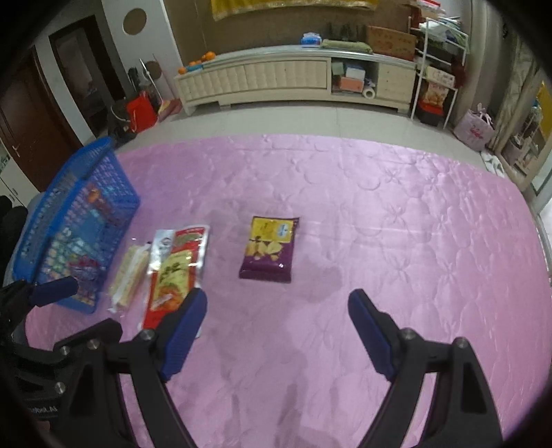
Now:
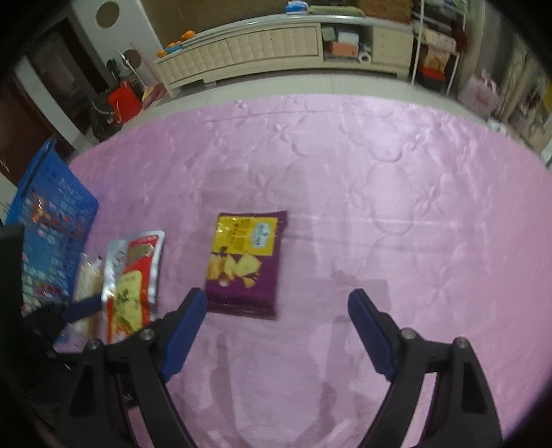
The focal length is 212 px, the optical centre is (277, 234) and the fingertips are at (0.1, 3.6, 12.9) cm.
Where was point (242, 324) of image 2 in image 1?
[267, 285]
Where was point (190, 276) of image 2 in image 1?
[231, 255]
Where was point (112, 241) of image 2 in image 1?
[158, 230]
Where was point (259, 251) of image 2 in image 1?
[282, 239]
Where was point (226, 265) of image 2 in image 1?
[259, 247]
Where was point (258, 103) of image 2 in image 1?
[280, 139]
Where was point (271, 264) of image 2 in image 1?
[289, 248]
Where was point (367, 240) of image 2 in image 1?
[351, 237]
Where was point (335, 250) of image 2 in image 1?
[330, 242]
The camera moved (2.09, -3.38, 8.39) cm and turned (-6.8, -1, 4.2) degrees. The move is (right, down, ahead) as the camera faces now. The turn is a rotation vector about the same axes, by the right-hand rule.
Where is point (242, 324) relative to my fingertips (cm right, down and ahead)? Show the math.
Same point in image 1: (267, 285)
Lens distortion: too large to triangulate
Depth by eye ≈ 13.5 cm
Right of the camera ≈ -2.4 cm
Down from the camera ≈ 6.2 cm
From the fingertips = (right, down, depth) - fingertips = (-2.4, 6.2, 13.5) - (0.1, 3.6, 12.9) = (-2.5, 2.6, 0.6) cm
Between the fingers? no
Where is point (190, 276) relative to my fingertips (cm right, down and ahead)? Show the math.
Same point in image 1: (231, 255)
Lens distortion: too large to triangulate
Depth by eye ≈ 15.6 cm
Right of the camera ≈ -6.9 cm
Down from the camera ≈ 3.3 cm
From the fingertips = (right, down, depth) - fingertips = (-6.9, 3.3, 15.6) - (0.1, 3.6, 12.9) = (-7.0, -0.3, 2.7) cm
Between the fingers? no
